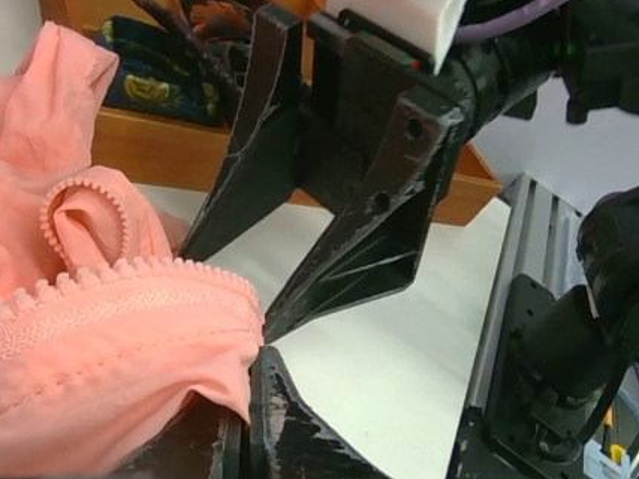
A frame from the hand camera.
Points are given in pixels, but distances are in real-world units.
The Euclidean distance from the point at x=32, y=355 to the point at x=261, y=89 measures 20 centimetres.
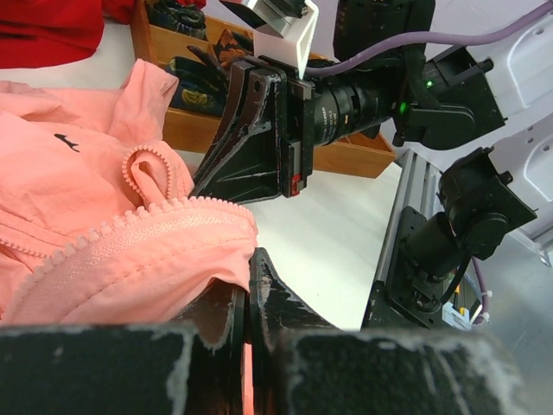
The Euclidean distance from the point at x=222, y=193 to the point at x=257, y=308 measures 21 centimetres.
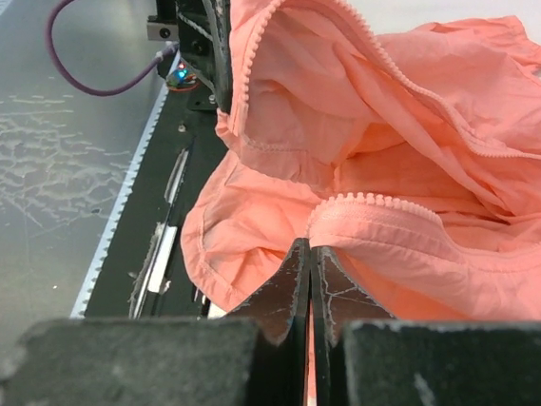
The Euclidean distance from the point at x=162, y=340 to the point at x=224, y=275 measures 36 centimetres.
